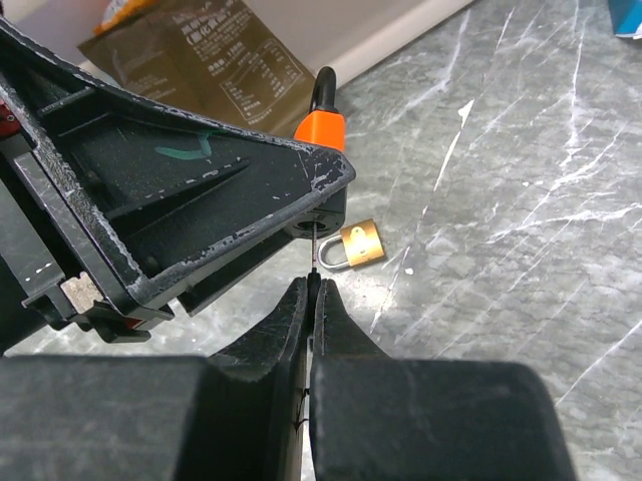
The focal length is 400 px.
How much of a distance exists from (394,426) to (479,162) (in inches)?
13.77

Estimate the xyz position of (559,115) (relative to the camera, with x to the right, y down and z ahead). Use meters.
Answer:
(0.200, -0.107, 0.339)

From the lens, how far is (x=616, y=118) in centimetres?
32.4

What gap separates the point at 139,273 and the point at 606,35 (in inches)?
17.10

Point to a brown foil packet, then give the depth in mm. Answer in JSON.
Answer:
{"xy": [201, 50], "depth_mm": 412}

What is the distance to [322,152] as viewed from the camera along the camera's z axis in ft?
0.453

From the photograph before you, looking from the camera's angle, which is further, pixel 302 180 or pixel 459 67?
pixel 459 67

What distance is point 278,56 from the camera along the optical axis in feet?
1.260

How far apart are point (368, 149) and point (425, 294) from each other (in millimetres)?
150

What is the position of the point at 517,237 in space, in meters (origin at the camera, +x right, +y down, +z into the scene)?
(0.151, 0.000, 0.315)

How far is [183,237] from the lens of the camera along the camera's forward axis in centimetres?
11.8

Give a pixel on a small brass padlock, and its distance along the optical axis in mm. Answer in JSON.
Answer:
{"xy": [359, 244], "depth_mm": 340}

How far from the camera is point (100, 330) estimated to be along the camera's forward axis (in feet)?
0.367

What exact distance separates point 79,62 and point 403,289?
505 mm

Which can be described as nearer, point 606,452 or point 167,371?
point 167,371

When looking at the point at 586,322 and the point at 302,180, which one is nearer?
the point at 302,180

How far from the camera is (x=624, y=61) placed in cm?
33.8

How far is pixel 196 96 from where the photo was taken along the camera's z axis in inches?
15.64

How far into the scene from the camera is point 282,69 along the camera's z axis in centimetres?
38.1
